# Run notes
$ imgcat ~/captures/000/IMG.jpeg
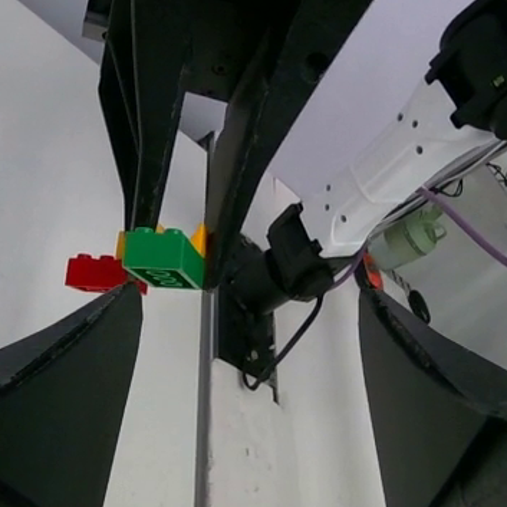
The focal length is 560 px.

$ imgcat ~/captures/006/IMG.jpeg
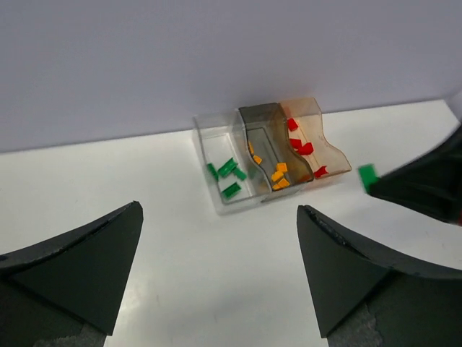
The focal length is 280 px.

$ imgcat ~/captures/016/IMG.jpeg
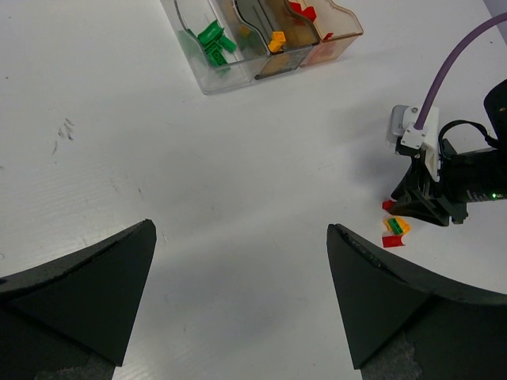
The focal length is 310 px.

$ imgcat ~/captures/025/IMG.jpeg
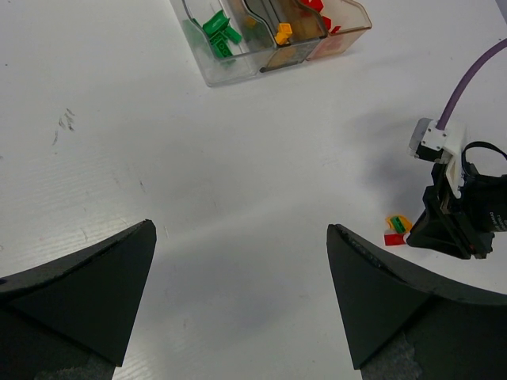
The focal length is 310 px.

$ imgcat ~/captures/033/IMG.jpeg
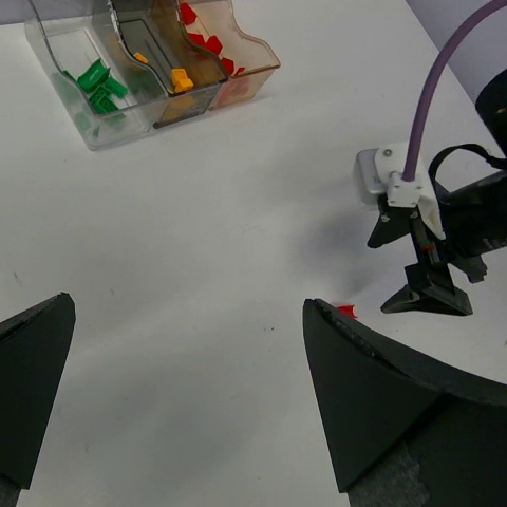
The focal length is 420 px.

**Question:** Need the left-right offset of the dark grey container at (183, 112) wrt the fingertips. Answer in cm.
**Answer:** From here, 2.1 centimetres to the left.

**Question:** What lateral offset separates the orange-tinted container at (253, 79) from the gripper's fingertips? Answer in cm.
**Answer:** Estimate: 5.8 centimetres to the right.

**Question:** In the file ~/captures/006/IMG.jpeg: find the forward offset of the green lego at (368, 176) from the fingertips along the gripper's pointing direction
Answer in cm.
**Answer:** Something like 12.0 centimetres.

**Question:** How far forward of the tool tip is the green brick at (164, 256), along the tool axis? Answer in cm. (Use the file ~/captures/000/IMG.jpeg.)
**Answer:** 1.3 centimetres along the approach axis.

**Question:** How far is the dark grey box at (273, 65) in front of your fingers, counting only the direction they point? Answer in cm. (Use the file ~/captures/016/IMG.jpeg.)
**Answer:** Roughly 31.3 centimetres.

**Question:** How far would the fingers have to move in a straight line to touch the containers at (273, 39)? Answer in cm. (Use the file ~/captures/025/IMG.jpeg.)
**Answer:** Around 29.4 centimetres, I'd say.

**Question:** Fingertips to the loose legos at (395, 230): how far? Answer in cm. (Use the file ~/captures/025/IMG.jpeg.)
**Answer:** approx 36.8 centimetres

